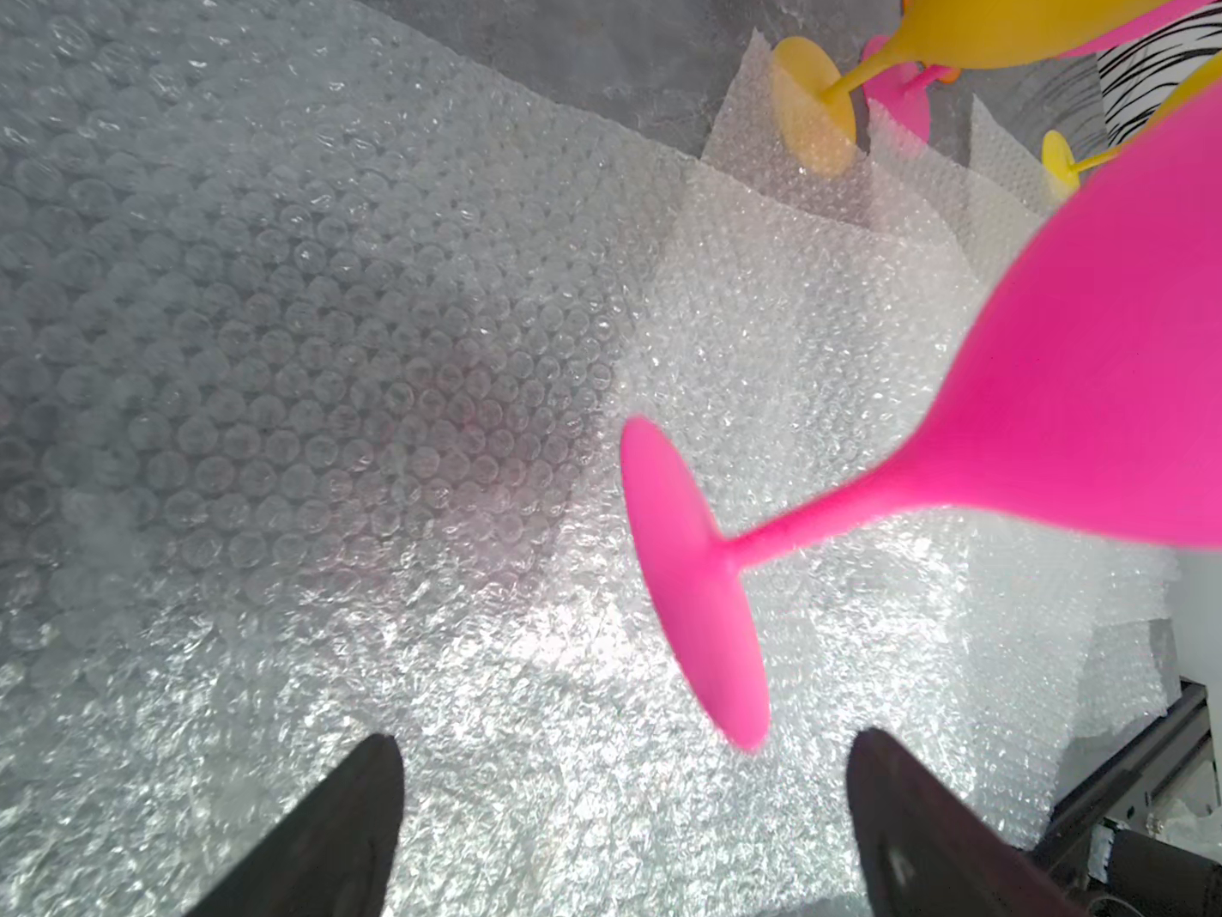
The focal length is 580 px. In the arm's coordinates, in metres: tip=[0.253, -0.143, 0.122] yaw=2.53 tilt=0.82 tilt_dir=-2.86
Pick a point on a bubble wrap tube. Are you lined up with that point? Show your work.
Bubble wrap tube: pixel (275, 301)
Spot straight below the gripper: (428, 636)
Offset right in the picture ≈ -0.049 m
Offset up in the picture ≈ 0.095 m
Picture right, in the arm's axes = (cos(yaw), sin(yaw)) = (cos(2.53), sin(2.53)) = (-0.819, 0.574)
Picture up, in the arm's axes = (-sin(yaw), cos(yaw)) = (-0.574, -0.819)
Move = offset right · picture right + offset up · picture up = -0.049 · (-0.819, 0.574) + 0.095 · (-0.574, -0.819) = (-0.014, -0.106) m
Goal = tip + move = (0.253, -0.143) + (-0.014, -0.106) = (0.239, -0.249) m
Distance to move = √((-0.014)² + (-0.106)²) = 0.107 m
Lined up (within 0.02 m)? 0.107 ≥ 0.02, so no
